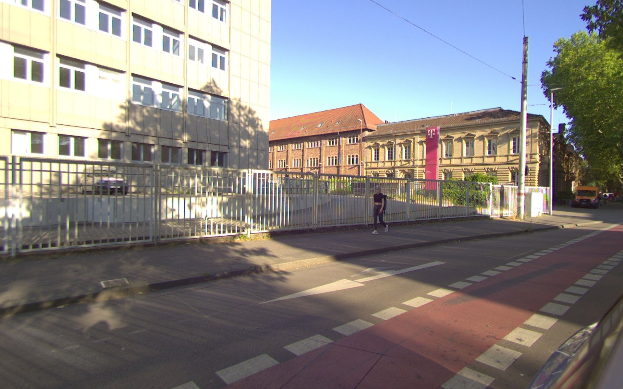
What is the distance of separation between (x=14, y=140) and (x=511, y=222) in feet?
98.2

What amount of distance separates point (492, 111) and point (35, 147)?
49.9m

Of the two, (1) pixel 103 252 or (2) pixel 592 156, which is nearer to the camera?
(1) pixel 103 252

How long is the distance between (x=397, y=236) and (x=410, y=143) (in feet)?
137

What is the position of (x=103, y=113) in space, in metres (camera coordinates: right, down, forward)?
(-15.33, -5.57, 24.18)

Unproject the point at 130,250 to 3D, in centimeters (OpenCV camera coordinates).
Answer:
(-393, 127, 716)

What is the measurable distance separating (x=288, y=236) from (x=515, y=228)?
10404 mm

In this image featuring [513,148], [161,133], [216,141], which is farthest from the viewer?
[513,148]

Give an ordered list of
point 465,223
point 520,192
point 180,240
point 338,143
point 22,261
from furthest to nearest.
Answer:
point 338,143 > point 520,192 > point 465,223 > point 180,240 > point 22,261

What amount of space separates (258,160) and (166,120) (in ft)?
33.9

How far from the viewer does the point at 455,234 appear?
11.5 m

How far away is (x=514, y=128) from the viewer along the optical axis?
130 feet

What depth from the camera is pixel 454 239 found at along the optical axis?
36.0 ft

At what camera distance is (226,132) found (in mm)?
32106

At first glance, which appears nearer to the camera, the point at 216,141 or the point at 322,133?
the point at 216,141

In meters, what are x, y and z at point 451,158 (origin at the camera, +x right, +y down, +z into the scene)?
(20.09, -4.32, 44.93)

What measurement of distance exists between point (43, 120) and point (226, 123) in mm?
14420

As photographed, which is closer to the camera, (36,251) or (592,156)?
(36,251)

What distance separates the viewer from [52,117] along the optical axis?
2194cm

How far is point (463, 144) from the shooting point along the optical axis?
43.9 meters

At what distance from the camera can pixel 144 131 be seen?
2624cm

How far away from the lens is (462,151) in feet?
144

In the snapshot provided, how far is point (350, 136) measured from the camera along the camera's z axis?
56.9 metres
